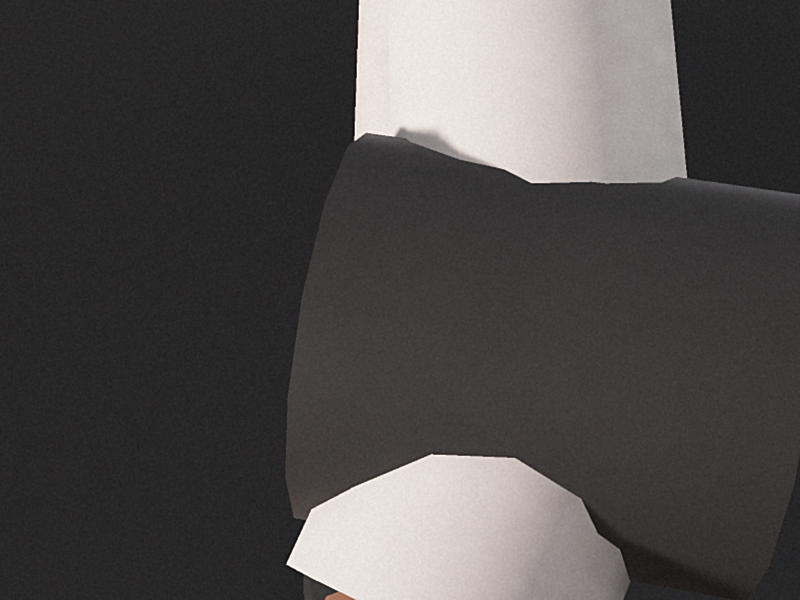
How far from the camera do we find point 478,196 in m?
0.265

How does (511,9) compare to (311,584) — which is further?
(311,584)

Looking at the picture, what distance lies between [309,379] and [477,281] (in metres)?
0.041

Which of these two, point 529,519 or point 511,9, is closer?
point 529,519

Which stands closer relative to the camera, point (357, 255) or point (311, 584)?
point (357, 255)

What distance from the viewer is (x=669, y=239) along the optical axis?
256mm

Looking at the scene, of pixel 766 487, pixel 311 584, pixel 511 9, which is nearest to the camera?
pixel 766 487

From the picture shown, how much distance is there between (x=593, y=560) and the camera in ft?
0.845

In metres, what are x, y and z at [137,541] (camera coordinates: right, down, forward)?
(-0.176, 0.162, 0.806)

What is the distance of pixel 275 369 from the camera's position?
0.924 m

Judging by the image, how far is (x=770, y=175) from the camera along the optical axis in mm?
1120

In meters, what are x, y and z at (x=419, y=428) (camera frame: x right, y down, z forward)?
(0.004, 0.027, 0.253)

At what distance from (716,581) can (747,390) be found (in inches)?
1.96

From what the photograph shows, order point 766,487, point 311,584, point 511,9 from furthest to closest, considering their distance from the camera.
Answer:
1. point 311,584
2. point 511,9
3. point 766,487

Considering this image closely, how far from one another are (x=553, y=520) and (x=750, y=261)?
2.69 inches

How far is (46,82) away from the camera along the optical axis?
119.9 centimetres

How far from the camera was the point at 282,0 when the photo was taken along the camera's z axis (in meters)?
1.328

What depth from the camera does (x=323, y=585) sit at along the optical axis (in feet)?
2.444

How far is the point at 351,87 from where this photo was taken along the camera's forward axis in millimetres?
1207

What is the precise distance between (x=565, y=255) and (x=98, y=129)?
0.959m

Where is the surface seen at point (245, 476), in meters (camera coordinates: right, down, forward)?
(-0.109, 0.125, 0.848)

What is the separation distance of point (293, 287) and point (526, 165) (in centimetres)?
73.0

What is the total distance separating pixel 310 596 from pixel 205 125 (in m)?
0.558
